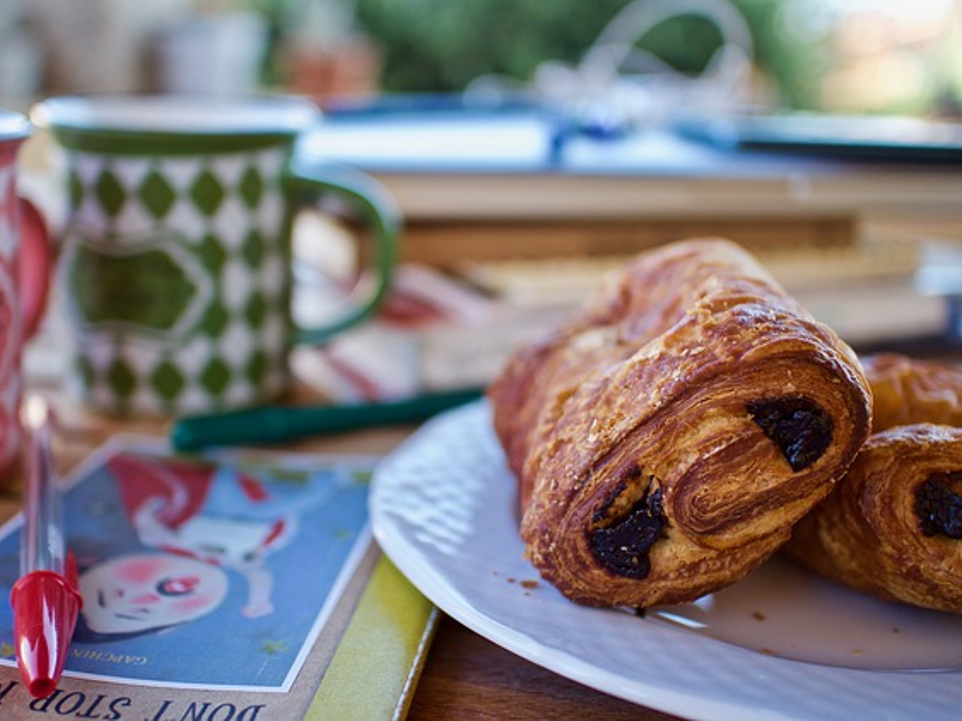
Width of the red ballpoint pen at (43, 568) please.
1.0 cm
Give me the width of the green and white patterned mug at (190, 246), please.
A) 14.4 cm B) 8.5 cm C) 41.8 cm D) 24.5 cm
B
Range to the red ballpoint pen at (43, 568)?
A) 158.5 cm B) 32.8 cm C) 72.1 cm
B
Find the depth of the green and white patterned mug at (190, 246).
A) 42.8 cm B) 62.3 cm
A
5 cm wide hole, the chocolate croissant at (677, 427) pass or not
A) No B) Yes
A
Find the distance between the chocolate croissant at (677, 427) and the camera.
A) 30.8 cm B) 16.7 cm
A
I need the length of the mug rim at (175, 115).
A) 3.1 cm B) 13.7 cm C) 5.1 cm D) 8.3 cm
D
